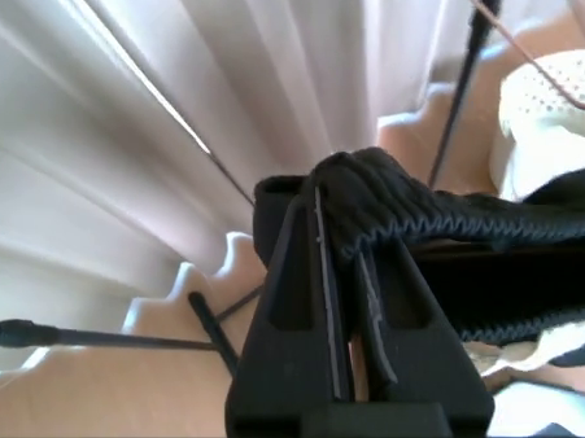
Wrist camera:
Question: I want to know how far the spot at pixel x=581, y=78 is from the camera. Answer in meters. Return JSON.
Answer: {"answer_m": 1.13}

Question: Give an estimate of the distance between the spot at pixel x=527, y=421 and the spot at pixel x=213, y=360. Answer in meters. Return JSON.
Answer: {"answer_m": 0.87}

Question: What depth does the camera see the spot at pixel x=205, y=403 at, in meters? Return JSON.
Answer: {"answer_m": 1.29}

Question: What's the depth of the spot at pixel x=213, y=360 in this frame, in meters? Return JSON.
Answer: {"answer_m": 1.33}

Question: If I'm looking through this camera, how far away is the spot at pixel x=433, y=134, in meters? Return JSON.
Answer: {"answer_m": 1.42}

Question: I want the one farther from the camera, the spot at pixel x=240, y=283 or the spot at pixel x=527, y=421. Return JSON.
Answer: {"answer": "spot at pixel x=240, y=283"}

